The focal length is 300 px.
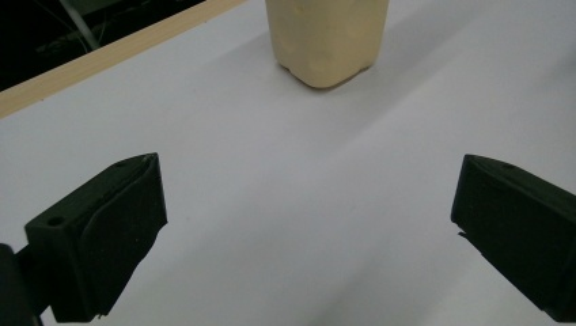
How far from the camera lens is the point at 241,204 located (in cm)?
20.4

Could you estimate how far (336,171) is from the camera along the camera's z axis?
0.701ft

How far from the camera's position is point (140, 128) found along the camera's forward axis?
0.850 ft

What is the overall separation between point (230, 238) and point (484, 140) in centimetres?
19.8

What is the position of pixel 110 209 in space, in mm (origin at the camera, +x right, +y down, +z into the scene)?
(-41, 11, 68)

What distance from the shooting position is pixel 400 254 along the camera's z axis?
0.174 metres

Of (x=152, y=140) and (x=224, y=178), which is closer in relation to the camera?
(x=224, y=178)

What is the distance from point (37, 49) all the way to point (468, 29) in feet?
5.980

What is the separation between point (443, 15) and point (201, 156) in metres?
0.307

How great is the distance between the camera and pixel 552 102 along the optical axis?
0.236 metres

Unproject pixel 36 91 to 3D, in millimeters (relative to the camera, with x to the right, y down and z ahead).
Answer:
(-294, -83, 340)

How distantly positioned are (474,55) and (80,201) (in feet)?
1.090

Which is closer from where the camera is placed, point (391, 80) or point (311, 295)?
point (311, 295)

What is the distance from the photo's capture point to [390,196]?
19.8 cm

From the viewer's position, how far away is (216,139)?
9.60 inches

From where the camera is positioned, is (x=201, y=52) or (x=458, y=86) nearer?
(x=458, y=86)

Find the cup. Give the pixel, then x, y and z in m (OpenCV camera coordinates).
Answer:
[326, 37], at (0.029, -0.095, 0.221)

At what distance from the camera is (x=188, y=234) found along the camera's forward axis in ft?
0.636
